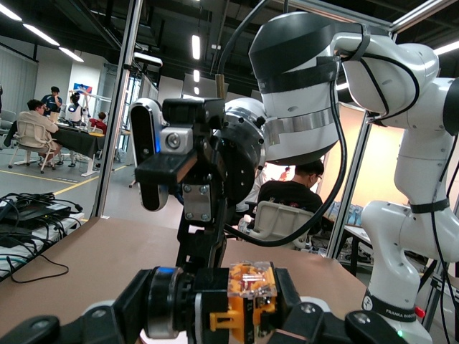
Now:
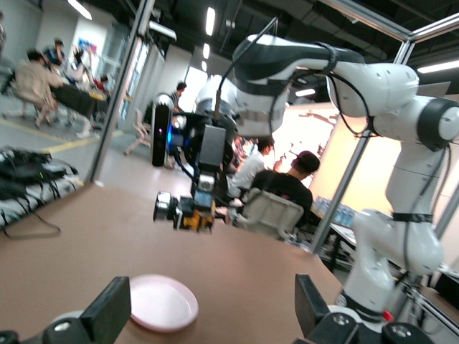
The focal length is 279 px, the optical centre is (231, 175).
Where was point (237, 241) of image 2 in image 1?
[251, 257]
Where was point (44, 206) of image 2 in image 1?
[51, 247]
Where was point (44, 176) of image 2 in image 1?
[48, 217]
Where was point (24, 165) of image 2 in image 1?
[27, 208]
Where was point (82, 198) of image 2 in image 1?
[87, 233]
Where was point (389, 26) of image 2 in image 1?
[370, 21]
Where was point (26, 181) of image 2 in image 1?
[32, 225]
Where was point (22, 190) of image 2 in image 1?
[28, 234]
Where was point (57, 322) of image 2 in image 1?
on the gripper
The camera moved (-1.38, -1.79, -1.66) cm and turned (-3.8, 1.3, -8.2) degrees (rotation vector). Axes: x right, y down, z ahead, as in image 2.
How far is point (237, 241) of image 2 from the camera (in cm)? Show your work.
Same point in image 1: (251, 257)
Lens distortion: small
Corrected for the turn = (251, 257) rotated by (3.8, -1.3, 8.2) degrees = (234, 239)
Disparity in x = 234 - 237 = -3 px, too small to triangulate
Depth ≈ 130.6 cm
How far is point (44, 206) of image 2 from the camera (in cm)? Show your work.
Same point in image 1: (51, 247)
Lens distortion: small
Corrected for the turn = (51, 247) rotated by (3.8, -1.3, 8.2) degrees = (37, 202)
Disparity in x = 37 - 44 = -7 px, too small to triangulate
Depth ≈ 96.1 cm
